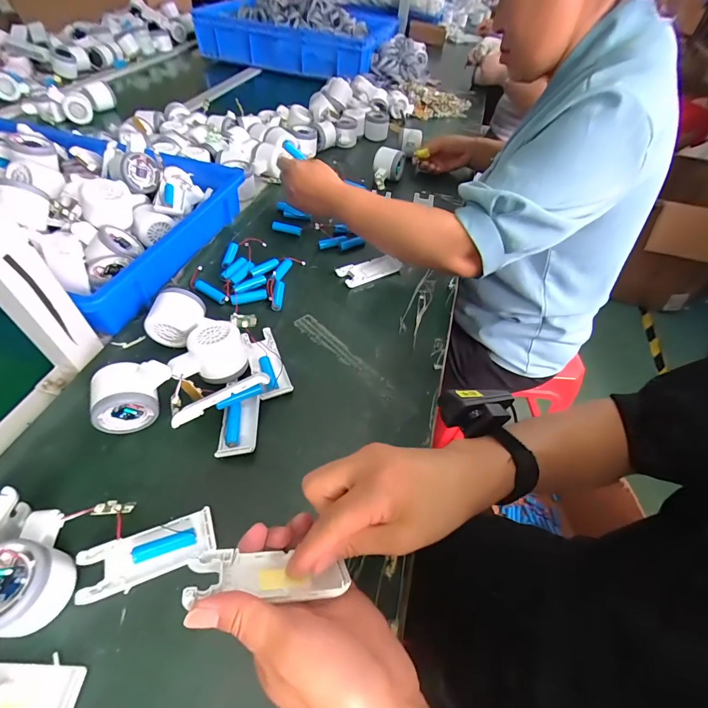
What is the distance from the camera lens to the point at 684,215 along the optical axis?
139.2 cm

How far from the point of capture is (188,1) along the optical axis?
169.4 centimetres

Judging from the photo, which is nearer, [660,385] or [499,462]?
[499,462]

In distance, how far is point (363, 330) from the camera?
512 mm

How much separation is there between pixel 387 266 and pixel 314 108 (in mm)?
559

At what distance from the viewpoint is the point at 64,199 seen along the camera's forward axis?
523 millimetres

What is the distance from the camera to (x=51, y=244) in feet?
1.443

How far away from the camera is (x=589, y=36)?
47.2 centimetres

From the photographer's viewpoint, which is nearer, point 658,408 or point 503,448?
point 503,448

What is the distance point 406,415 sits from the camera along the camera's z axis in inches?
16.50

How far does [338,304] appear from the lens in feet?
1.730

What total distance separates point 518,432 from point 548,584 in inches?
5.44

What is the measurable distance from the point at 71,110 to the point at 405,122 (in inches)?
34.22

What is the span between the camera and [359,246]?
0.626 m

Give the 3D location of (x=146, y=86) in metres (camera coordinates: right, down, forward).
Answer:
(-0.789, -1.020, 1.388)

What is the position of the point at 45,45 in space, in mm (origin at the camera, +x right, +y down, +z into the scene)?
(-976, -976, 1152)

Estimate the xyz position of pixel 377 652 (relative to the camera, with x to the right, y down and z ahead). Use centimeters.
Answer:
(1.4, 17.6, 21.4)

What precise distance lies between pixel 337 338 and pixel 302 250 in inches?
8.63

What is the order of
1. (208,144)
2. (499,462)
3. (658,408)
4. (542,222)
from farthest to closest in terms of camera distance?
(208,144)
(542,222)
(658,408)
(499,462)

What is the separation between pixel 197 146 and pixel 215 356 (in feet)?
1.853

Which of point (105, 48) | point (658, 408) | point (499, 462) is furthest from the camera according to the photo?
point (105, 48)

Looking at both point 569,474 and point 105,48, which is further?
point 105,48
